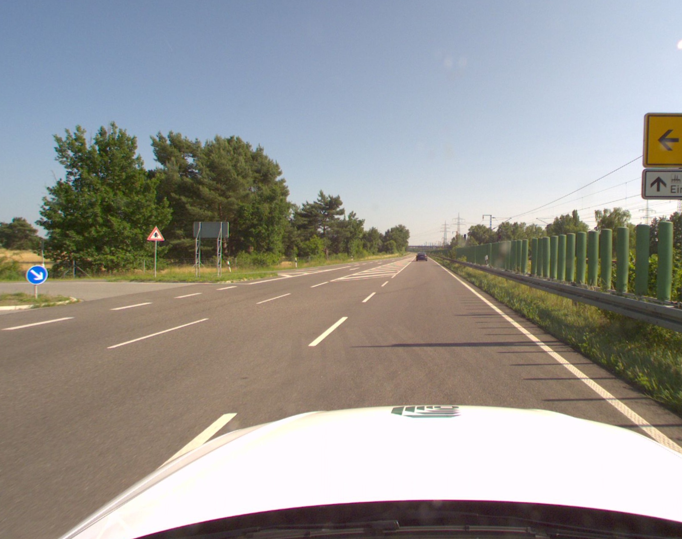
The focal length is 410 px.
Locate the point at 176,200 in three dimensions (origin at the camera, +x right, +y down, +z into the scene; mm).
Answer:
(-15938, -6970, 45334)

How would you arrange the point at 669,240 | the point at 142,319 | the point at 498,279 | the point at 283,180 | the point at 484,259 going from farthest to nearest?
the point at 283,180 → the point at 484,259 → the point at 498,279 → the point at 142,319 → the point at 669,240

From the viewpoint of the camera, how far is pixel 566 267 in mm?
9492

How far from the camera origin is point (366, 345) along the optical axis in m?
6.95

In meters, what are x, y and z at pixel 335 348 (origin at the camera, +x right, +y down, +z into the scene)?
(-0.03, 1.25, 6.84)

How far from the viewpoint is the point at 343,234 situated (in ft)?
231

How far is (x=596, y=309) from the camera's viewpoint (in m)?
7.28

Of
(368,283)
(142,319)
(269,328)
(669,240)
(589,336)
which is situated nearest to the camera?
(669,240)

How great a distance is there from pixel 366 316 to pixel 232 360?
4250mm

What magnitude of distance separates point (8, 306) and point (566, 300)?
16061mm

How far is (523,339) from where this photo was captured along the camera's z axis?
677 cm

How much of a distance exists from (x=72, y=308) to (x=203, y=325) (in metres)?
6.71

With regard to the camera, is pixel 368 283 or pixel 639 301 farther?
pixel 368 283

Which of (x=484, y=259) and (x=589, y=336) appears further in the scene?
(x=484, y=259)

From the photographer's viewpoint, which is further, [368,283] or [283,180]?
[283,180]

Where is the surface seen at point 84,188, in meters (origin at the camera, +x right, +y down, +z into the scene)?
(-16.87, -5.50, 31.73)

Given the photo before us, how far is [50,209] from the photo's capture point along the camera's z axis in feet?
110

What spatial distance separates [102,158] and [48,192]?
153 inches

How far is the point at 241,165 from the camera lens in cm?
4621

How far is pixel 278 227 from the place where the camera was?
44.1 m

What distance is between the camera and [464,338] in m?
7.04

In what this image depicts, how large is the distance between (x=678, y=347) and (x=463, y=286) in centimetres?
1257

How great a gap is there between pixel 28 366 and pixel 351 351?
454cm
